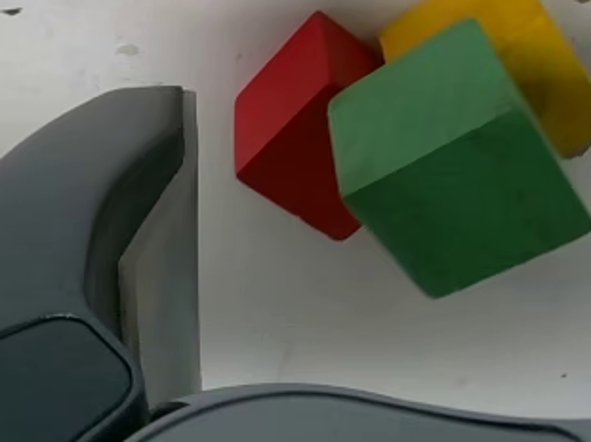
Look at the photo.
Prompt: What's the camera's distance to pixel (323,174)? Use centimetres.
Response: 20.4 cm

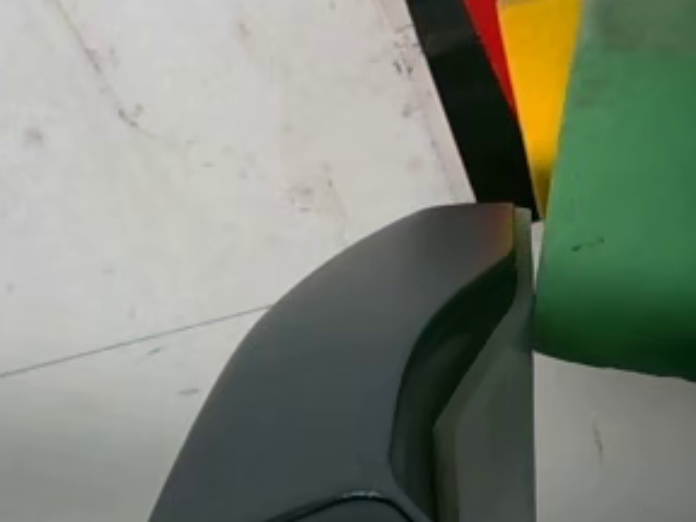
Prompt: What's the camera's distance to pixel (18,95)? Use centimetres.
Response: 25.5 cm

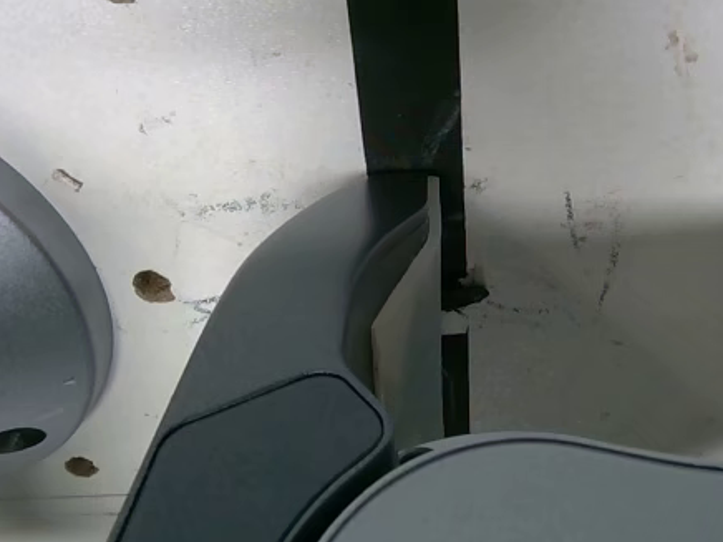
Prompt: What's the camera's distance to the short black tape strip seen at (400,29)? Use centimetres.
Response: 11.7 cm

